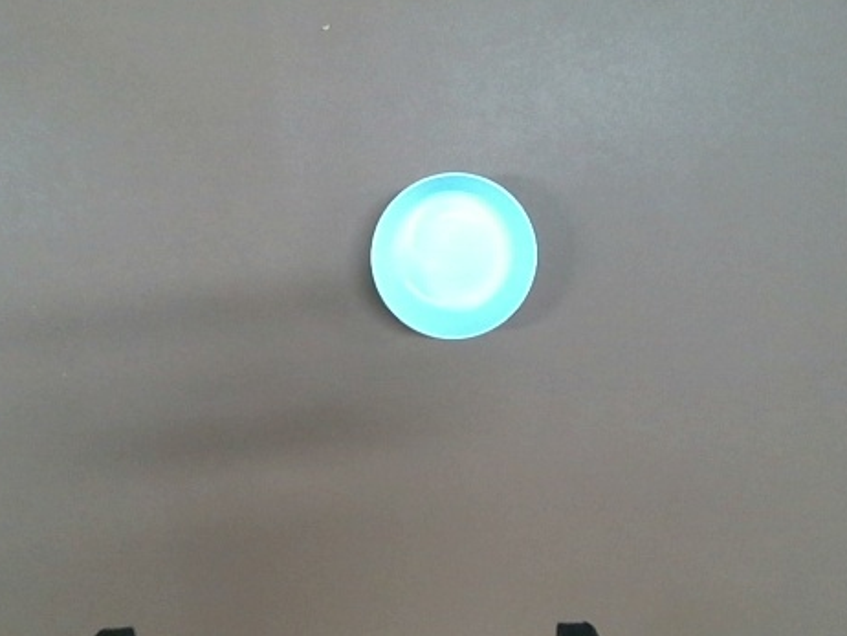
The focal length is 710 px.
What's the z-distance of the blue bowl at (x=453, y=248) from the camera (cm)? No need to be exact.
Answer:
The blue bowl at (x=453, y=248) sits about 55 centimetres away.
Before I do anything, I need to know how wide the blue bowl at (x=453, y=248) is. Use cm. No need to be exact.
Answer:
12 centimetres or so.
